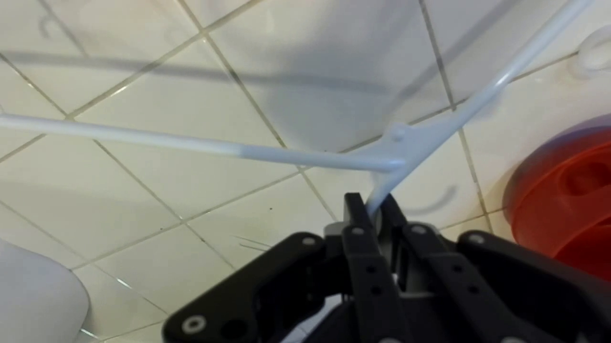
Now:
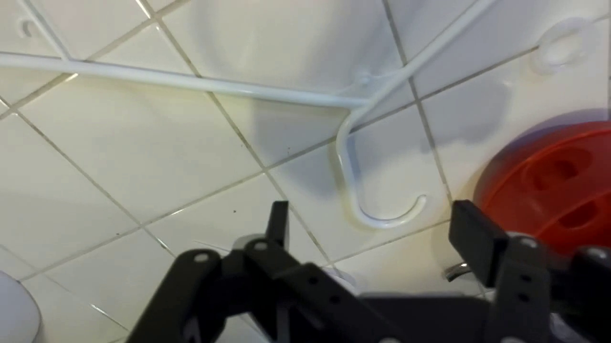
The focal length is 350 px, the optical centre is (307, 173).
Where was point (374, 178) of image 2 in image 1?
[406, 178]
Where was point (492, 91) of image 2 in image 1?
[528, 95]
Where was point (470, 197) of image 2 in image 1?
[500, 196]
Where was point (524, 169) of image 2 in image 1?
[558, 173]
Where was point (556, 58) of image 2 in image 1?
[596, 63]
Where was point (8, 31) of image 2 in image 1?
[64, 47]
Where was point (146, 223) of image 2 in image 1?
[187, 219]
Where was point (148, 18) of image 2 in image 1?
[194, 33]
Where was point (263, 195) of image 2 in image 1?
[297, 193]
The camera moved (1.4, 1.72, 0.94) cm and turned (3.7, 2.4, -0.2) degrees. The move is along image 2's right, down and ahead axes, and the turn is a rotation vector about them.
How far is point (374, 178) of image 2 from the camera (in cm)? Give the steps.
In image 1: (406, 178)
Lens distortion: small
Corrected for the turn = (406, 178) rotated by (-3.7, -2.4, 0.2) degrees = (391, 201)
Parallax in y = 201 - 178 = 23 px
Pixels from centre = 201 - 173 = 28 px
Depth = (focal length * move down - pixels from centre * move ahead) / parallax = (350 * 1.72 - 28 * 0.94) / 23 = (602 - 26.32) / 23 = 575.68 / 23 = 25.0 cm
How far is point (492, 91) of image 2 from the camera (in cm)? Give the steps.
In image 1: (528, 95)
Lens distortion: small
Corrected for the turn = (528, 95) rotated by (-3.7, -2.4, 0.2) degrees = (506, 121)
Parallax in y = 121 - 91 = 30 px
Pixels from centre = 121 - 173 = -52 px
Depth = (focal length * move down - pixels from centre * move ahead) / parallax = (350 * 1.72 - (-52) * 0.94) / 30 = (602 - (-48.88)) / 30 = 650.88 / 30 = 21.7 cm
